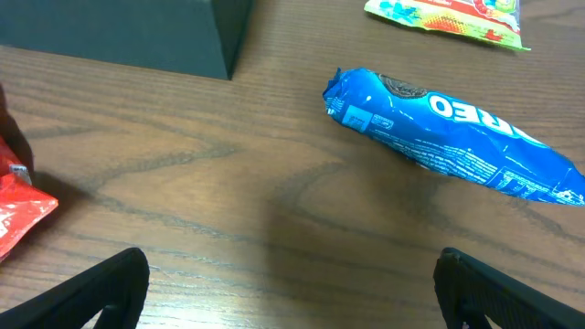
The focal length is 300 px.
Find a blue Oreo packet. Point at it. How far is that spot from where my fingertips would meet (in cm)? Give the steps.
Where the fingertips would meet: pixel (289, 272), depth ≈ 9.5 cm
Blue Oreo packet: pixel (453, 137), depth ≈ 19.1 cm
Ahead = object depth - fingertip depth = 19.1 - 9.5 = 9.6 cm
Right of the fingertips ≈ 10.6 cm
Down from the fingertips ≈ -5.1 cm
Distance = √(ahead² + right² + down²) = √(9.6² + 10.6² + (-5.1)²) = 15.2 cm
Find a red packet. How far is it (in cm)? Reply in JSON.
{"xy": [27, 205], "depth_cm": 17.1}
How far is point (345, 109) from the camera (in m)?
0.203
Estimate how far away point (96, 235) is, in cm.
19.5
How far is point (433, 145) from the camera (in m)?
0.197
